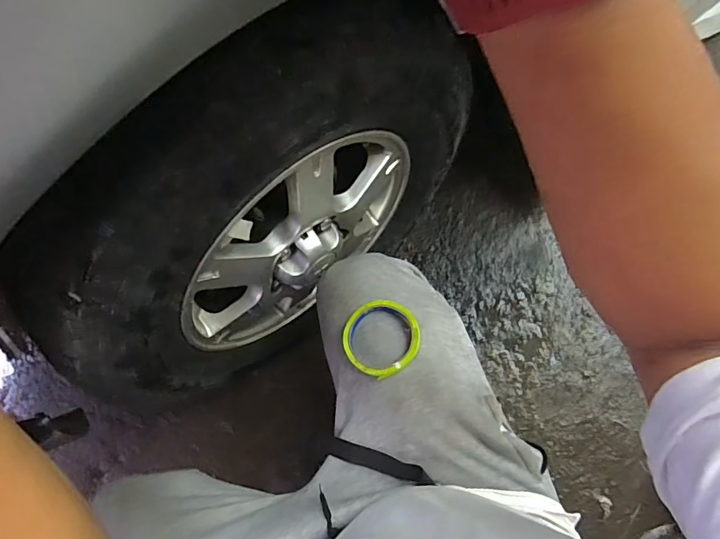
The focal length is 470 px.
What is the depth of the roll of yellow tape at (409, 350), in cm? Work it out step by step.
Endpoints: (381, 299), (381, 380)
True size ≈ 10.0 cm
Size in the image = 380 − 299 = 81 px
Distance from the camera = focal length × true size ÷ size in the image = 470 × 10.0 ÷ 81 = 58.0 cm
